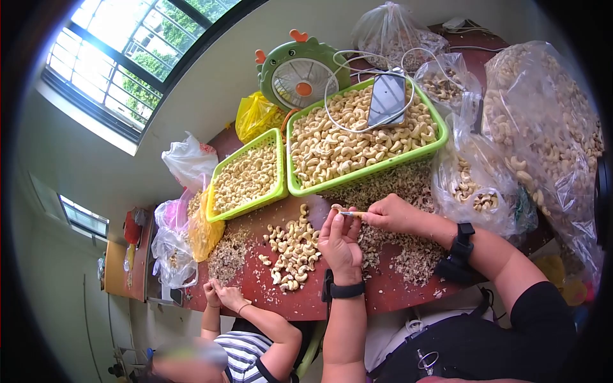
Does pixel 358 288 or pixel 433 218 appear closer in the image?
pixel 433 218

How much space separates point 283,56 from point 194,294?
88.9cm

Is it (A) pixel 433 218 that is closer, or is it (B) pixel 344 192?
(A) pixel 433 218

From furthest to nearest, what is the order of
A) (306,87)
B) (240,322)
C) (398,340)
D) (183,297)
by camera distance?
(183,297) → (240,322) → (306,87) → (398,340)

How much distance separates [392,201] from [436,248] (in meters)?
0.132

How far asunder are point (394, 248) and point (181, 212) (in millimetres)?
936

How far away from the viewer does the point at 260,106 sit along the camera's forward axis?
612 millimetres

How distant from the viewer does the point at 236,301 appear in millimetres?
428

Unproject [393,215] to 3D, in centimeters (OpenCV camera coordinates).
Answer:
(13.0, 2.4, 29.6)

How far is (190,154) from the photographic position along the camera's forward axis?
77.9cm

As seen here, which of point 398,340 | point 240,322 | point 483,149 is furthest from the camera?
point 240,322

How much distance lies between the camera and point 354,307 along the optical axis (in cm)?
30.3

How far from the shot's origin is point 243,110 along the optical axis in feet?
2.187

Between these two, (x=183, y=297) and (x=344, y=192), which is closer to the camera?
(x=344, y=192)

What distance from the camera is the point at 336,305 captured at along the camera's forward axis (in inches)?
12.45

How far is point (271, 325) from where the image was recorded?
379 millimetres

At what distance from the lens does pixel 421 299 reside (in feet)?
0.951

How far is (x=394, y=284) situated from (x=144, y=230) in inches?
85.71

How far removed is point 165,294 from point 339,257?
184.3cm

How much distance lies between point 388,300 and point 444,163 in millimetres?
281

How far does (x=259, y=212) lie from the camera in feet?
1.912

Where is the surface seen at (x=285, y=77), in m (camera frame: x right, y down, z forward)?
(-0.083, -0.382, 0.515)

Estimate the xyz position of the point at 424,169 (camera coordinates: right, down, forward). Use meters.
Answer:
(0.218, -0.061, 0.333)
